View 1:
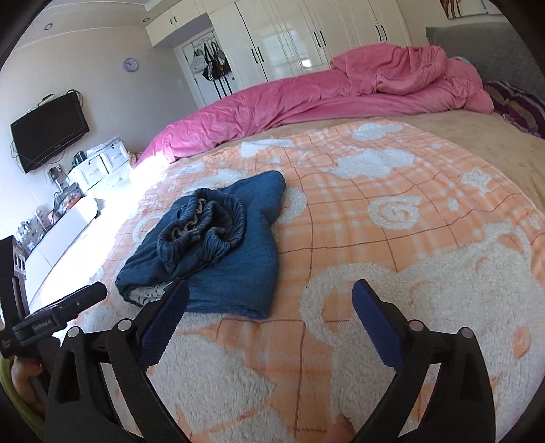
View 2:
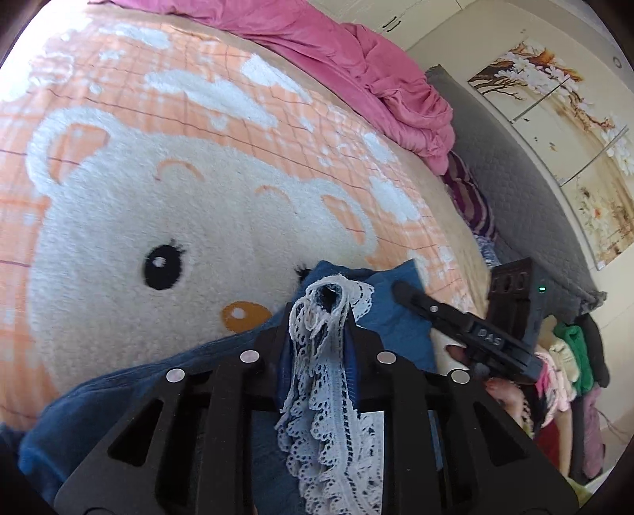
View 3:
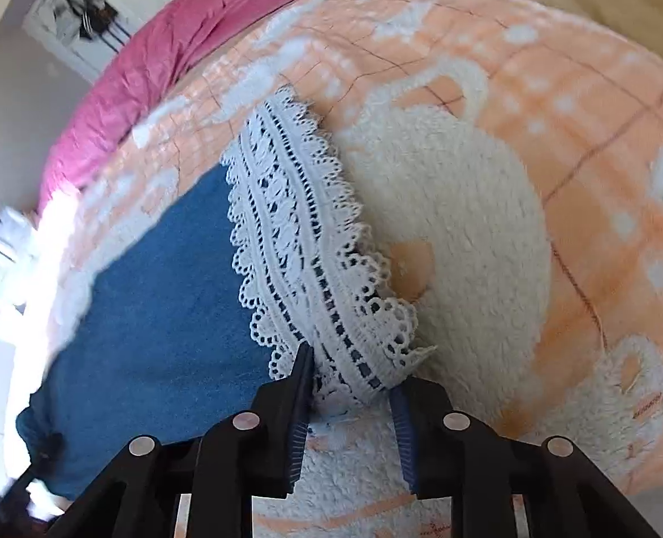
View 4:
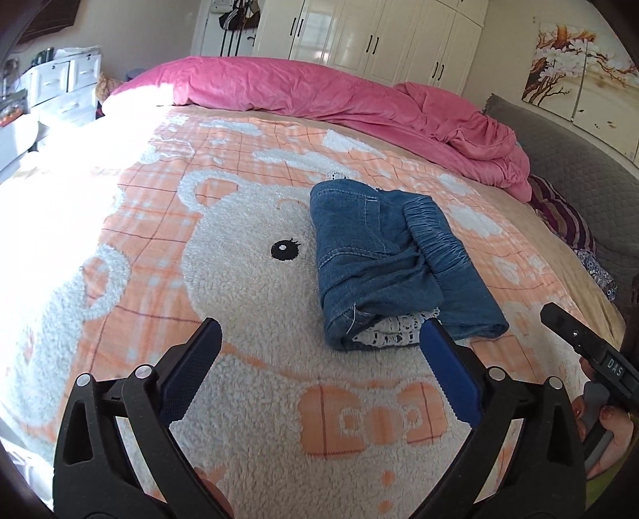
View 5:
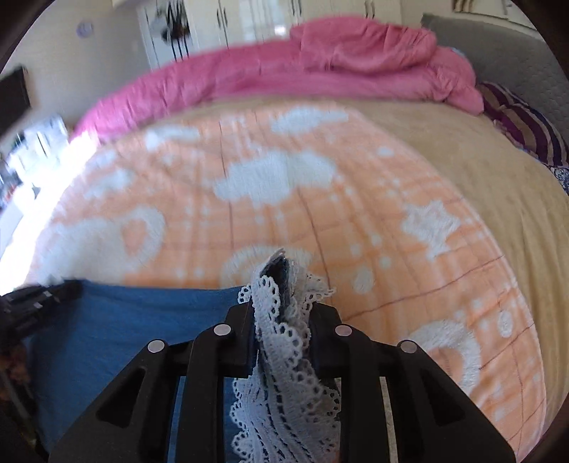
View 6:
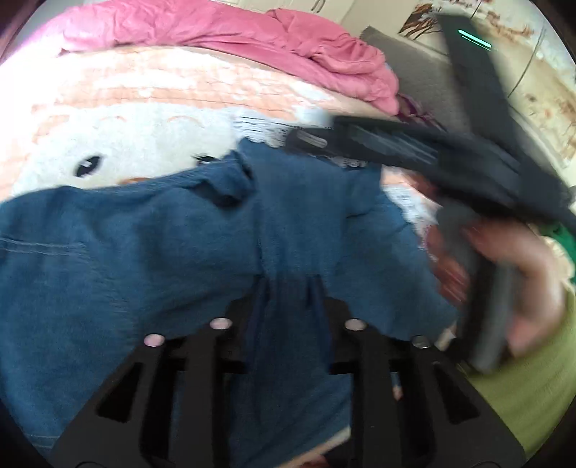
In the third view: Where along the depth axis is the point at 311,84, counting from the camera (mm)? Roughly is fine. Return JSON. {"estimate_mm": 255}
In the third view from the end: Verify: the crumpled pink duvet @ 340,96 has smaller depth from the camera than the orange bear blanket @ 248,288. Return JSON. {"estimate": false}
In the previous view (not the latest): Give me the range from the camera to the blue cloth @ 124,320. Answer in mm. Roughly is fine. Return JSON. {"estimate_mm": 134}
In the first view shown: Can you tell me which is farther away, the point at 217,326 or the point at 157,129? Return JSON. {"estimate": "point at 157,129"}
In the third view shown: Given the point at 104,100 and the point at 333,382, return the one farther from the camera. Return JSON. {"estimate": "point at 104,100"}
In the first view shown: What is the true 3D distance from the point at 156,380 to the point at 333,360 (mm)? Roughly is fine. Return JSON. {"estimate_mm": 153}
